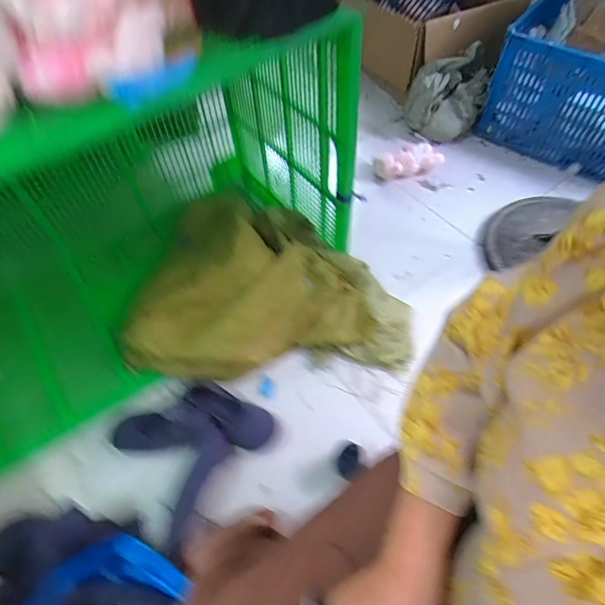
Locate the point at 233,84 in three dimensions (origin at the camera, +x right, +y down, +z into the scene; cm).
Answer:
(-17.8, -56.2, 107.1)

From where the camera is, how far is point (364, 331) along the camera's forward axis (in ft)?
3.360

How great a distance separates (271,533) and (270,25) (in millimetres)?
851

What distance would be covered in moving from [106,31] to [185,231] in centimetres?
76.1

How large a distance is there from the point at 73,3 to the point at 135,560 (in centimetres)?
91.8

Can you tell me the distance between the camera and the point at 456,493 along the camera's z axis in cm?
34.9

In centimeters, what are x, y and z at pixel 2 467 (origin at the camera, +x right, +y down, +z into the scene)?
(-67.4, 37.1, 93.4)

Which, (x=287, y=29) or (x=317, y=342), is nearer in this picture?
(x=287, y=29)

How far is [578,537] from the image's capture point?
242mm

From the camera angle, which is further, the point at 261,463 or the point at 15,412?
the point at 15,412

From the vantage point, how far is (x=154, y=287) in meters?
1.026

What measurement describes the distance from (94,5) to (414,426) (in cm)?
66.6

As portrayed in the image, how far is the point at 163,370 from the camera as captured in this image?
3.390 feet

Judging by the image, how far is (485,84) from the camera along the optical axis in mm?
1449

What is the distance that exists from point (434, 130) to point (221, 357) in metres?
1.172

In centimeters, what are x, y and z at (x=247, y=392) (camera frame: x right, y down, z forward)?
(-13.2, 21.7, 100.4)

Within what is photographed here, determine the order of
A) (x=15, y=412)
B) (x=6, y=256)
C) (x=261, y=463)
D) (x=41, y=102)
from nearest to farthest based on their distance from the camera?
1. (x=41, y=102)
2. (x=261, y=463)
3. (x=15, y=412)
4. (x=6, y=256)

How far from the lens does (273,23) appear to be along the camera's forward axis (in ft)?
2.456

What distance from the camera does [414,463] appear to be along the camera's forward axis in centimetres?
37.3

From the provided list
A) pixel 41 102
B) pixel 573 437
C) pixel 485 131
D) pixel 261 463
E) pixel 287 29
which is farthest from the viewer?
pixel 485 131

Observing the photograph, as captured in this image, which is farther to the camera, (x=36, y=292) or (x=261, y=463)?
(x=36, y=292)

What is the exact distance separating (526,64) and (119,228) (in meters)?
1.372

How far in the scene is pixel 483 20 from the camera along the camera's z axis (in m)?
1.553
